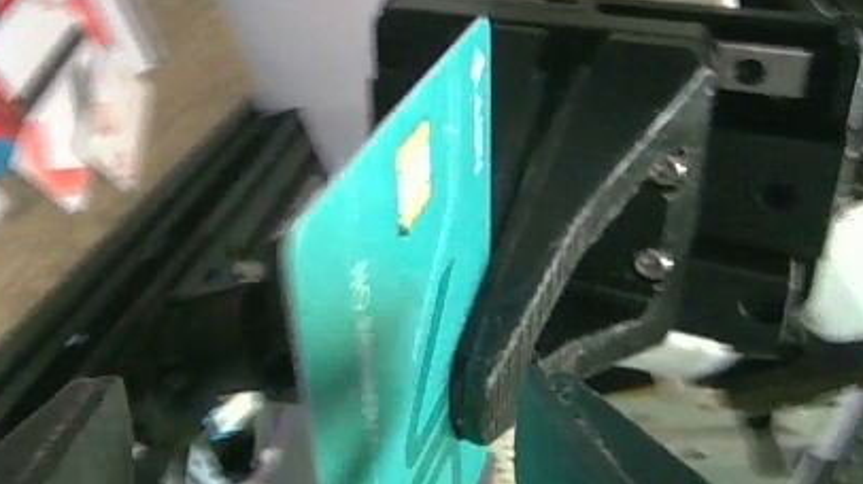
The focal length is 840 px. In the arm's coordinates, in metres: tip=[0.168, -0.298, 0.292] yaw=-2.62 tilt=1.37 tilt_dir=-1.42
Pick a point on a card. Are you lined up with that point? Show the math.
Card: pixel (407, 325)
Where the gripper would land if lowered vertically: (324, 422)
Gap right in the image ≈ 0.002 m
Gap up in the image ≈ 0.010 m
Image right, in the arm's axes = (cos(yaw), sin(yaw)) = (cos(-2.62), sin(-2.62)) = (-0.867, -0.498)
Image up, in the arm's axes = (-sin(yaw), cos(yaw)) = (0.498, -0.867)
Move = gap right × image right + gap up × image up = 0.002 × (-0.867, -0.498) + 0.010 × (0.498, -0.867) = (0.003, -0.010) m
Goal = tip + move = (0.168, -0.298) + (0.003, -0.010) = (0.171, -0.308) m
Distance to move = √(0.003² + (-0.010)²) = 0.010 m
Lined up (within 0.02 m)? 0.010 < 0.02, so yes
